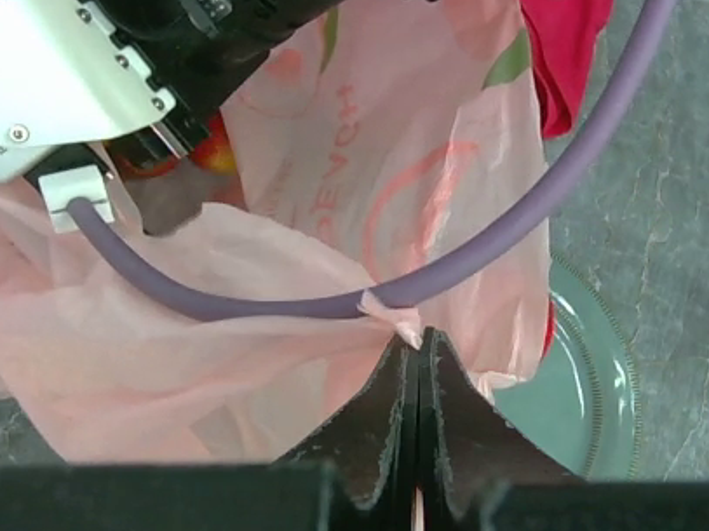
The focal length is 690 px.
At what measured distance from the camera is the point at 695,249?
19.86 inches

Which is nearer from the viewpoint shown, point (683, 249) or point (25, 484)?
point (25, 484)

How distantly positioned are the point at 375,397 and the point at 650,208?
46.1 centimetres

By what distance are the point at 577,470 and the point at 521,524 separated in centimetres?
42.3

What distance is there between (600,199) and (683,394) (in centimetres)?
15.4

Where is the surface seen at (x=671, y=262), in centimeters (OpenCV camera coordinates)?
(24.0, -0.3, 49.5)

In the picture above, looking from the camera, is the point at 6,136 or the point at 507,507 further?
the point at 6,136

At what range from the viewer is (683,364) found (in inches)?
18.60

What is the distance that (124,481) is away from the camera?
35 mm

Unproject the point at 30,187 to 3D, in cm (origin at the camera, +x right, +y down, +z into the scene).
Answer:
(-10.9, -2.7, 24.2)

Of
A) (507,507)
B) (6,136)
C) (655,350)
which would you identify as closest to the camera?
(507,507)

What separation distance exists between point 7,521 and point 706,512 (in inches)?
1.32

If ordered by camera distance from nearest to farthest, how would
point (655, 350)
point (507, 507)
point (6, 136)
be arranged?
point (507, 507), point (6, 136), point (655, 350)

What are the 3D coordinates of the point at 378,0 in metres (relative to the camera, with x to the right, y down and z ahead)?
(0.009, -0.098, 0.253)

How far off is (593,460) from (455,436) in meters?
0.372

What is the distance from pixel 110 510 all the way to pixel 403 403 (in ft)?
0.242

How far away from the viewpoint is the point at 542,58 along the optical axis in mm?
491

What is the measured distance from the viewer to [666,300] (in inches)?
19.06

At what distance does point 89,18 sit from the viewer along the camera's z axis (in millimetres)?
238

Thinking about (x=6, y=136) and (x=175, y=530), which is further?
(x=6, y=136)

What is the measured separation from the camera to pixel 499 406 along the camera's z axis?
0.415m

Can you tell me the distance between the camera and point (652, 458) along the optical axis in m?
0.446

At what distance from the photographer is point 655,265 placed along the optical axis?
49.1 centimetres
